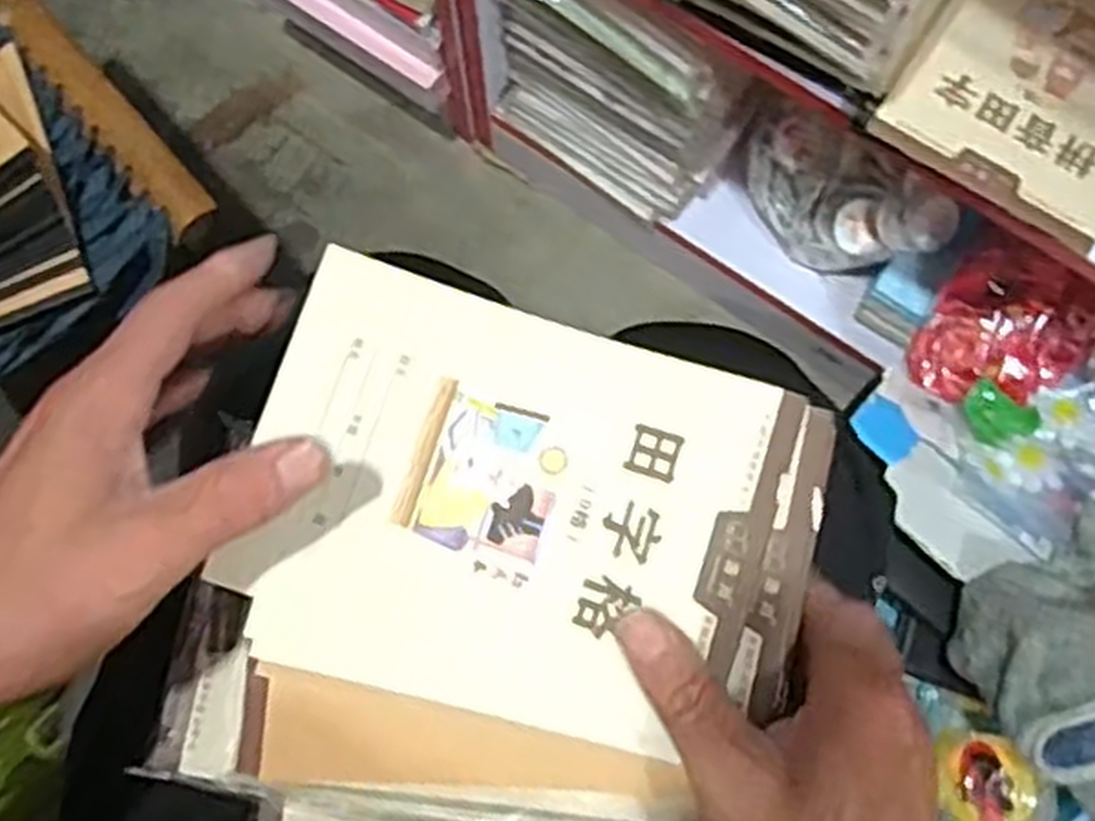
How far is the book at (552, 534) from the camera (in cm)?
39.0
